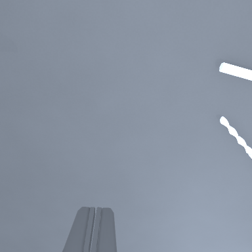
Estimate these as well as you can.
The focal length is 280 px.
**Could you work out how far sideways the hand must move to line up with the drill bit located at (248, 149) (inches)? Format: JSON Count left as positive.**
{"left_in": -2.9}

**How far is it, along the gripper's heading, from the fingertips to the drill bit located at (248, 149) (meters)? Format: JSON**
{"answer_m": 0.057}

